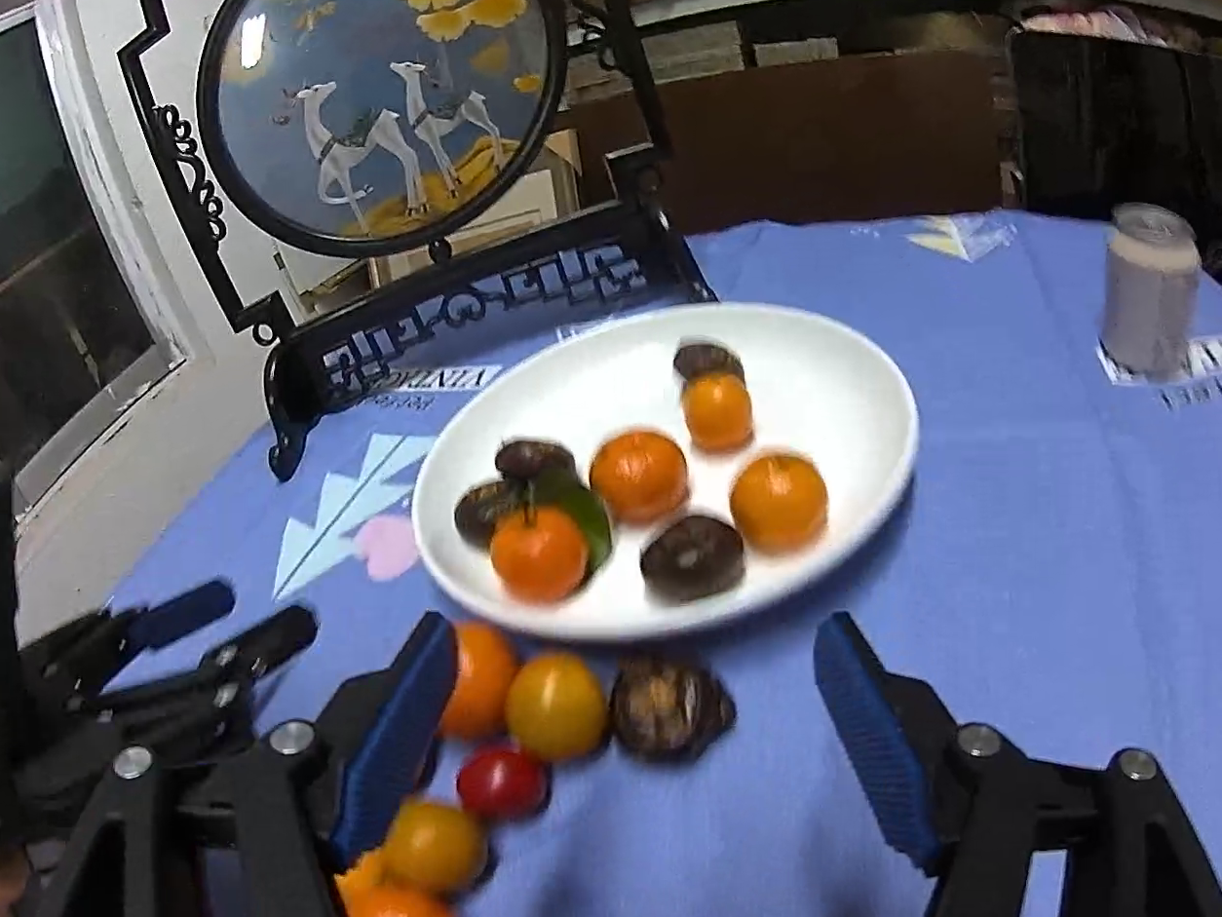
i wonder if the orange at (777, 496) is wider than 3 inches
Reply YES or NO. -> NO.
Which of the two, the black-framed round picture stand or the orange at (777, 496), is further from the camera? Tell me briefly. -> The black-framed round picture stand is further away.
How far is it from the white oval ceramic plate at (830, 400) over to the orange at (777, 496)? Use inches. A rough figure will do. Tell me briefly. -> 4 inches
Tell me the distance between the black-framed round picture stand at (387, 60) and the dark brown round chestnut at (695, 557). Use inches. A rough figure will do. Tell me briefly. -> That's roughly 16 inches.
